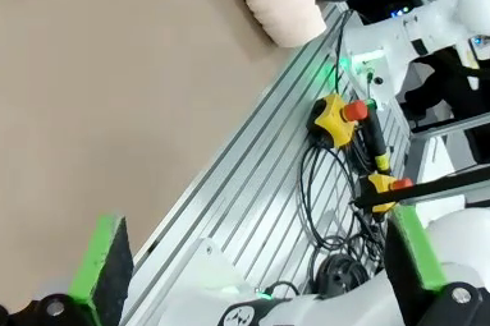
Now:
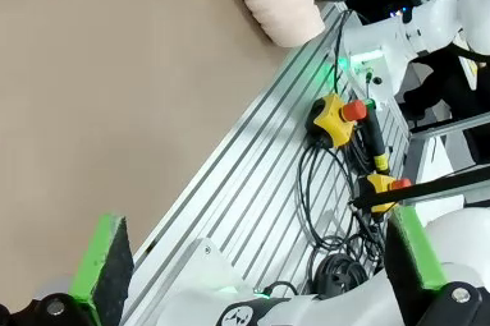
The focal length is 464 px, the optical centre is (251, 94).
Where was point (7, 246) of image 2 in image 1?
[9, 247]
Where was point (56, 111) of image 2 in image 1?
[58, 112]
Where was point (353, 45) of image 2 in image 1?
[354, 45]
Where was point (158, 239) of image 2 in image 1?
[159, 240]
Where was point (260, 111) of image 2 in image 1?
[261, 112]
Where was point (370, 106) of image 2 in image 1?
[371, 106]
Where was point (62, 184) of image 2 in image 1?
[63, 185]
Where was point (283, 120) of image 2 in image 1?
[284, 121]
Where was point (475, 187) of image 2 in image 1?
[476, 187]
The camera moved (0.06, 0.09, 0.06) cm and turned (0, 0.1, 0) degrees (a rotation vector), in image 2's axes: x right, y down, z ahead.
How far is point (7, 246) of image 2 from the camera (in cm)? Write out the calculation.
In image 1: (9, 247)
Lens distortion: too large to triangulate
Estimated depth ~ 27.4 cm
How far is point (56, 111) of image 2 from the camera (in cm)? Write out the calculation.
In image 1: (58, 112)
Lens distortion: too large to triangulate
Estimated depth ~ 33.6 cm
